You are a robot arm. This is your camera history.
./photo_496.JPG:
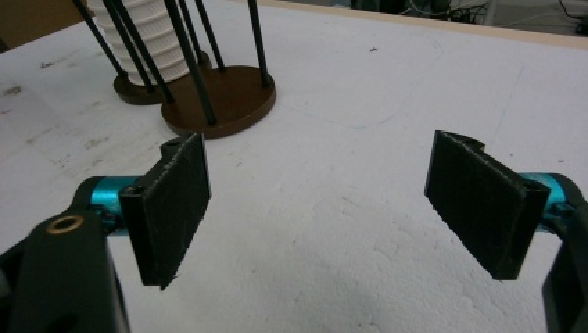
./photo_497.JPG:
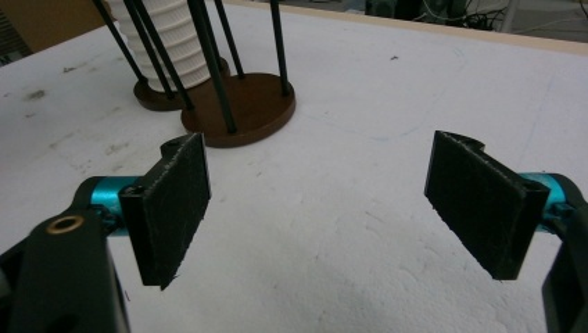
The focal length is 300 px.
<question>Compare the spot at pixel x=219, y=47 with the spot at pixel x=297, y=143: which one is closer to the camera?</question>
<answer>The spot at pixel x=297, y=143 is closest.</answer>
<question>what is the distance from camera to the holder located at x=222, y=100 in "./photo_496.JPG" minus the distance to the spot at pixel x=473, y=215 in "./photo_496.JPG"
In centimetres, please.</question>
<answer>19.1 cm.</answer>
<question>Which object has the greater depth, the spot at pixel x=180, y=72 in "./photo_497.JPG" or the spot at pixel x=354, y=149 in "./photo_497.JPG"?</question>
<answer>Probably the spot at pixel x=180, y=72 in "./photo_497.JPG".</answer>
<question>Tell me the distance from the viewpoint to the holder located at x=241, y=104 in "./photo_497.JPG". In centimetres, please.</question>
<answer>27.7 cm from the camera.</answer>
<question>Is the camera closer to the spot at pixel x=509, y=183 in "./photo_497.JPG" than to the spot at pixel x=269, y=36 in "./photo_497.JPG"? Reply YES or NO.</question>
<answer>YES</answer>
